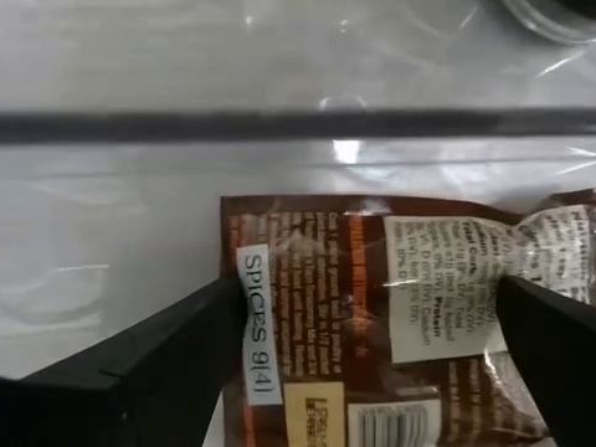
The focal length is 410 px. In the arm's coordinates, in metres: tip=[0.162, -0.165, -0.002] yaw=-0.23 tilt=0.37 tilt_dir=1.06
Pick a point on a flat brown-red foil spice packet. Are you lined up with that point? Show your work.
Flat brown-red foil spice packet: pixel (426, 311)
Where the gripper would land: (369, 294)
Offset right in the picture ≈ 0.014 m
Offset up in the picture ≈ -0.004 m
Picture right, in the arm's axes = (cos(yaw), sin(yaw)) = (cos(-0.23), sin(-0.23)) = (0.974, -0.228)
Picture up, in the arm's axes = (-sin(yaw), cos(yaw)) = (0.228, 0.974)
Move = offset right × picture right + offset up × picture up = 0.014 × (0.974, -0.228) + (-0.004) × (0.228, 0.974) = (0.013, -0.007) m
New position = tip + move = (0.162, -0.165) + (0.013, -0.007) = (0.175, -0.172) m
Distance to move = √(0.013² + (-0.007)²) = 0.015 m
Lined up (within 0.02 m)? 0.015 < 0.02, so yes
